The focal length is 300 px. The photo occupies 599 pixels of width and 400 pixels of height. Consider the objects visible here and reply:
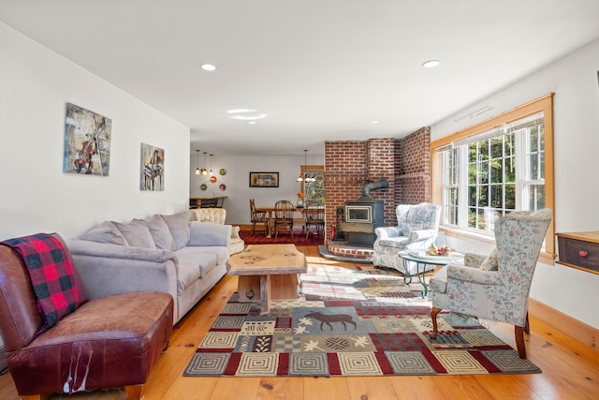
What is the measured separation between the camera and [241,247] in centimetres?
573

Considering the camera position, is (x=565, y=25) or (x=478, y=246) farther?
(x=478, y=246)

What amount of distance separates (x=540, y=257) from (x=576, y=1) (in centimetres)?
212

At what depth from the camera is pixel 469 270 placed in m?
2.34

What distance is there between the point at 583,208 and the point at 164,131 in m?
4.90

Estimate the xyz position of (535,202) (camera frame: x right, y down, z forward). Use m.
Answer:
(2.44, 0.03, 3.13)

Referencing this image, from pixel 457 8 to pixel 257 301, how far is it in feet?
9.94

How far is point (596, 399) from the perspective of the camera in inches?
68.9

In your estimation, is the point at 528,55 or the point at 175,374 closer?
the point at 175,374

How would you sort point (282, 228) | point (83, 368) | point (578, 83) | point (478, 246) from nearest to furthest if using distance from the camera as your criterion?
1. point (83, 368)
2. point (578, 83)
3. point (478, 246)
4. point (282, 228)

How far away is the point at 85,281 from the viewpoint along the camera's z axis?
227 cm

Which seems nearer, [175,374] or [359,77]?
[175,374]

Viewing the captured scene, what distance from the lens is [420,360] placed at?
215cm

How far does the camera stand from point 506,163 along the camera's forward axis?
3.56m

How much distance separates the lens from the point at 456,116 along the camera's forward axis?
14.6 feet

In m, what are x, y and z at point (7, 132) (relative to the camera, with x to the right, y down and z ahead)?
(-2.04, -0.47, 2.12)

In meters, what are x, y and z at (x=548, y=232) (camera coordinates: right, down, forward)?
(2.33, 0.31, 2.84)

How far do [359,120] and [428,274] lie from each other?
8.35ft

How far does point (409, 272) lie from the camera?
4047 millimetres

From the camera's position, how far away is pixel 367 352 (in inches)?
88.7

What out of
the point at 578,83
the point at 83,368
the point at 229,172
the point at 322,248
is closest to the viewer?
the point at 83,368

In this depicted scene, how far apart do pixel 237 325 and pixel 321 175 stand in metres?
7.68

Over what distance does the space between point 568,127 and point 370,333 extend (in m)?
2.46
